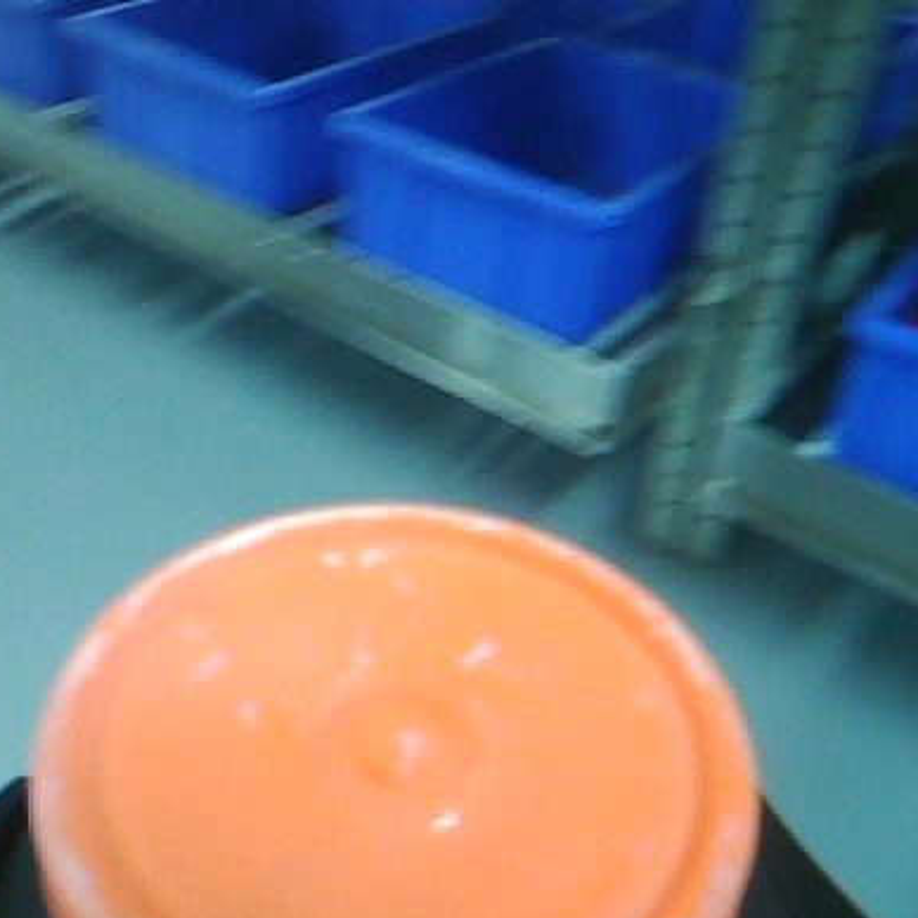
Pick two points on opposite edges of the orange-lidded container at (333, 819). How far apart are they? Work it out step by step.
Actual size ≈ 5.4 cm
Opposite edges: (31, 819), (758, 819)
Apparent size = 758 - 31 = 727 px
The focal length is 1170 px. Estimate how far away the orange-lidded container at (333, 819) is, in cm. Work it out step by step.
Depth = focal length * actual size / apparent size = 1170 * 5.4 / 727 = 8.7 cm
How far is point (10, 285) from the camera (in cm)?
194.1
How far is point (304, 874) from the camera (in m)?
0.08
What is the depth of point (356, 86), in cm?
156.7
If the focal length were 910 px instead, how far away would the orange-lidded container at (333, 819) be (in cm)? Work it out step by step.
Depth = focal length * actual size / apparent size = 910 * 5.4 / 727 = 6.8 cm
